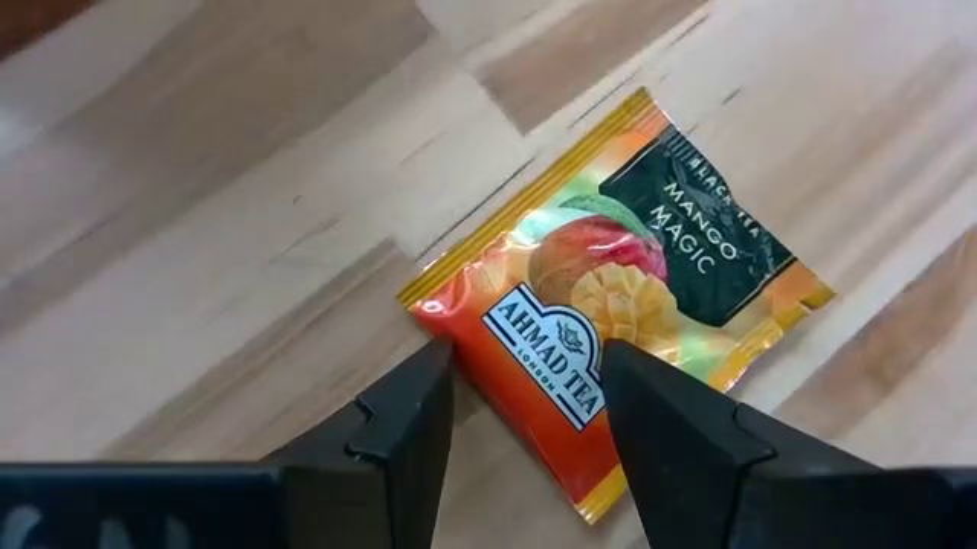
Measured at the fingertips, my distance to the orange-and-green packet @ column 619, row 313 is 0.8in.
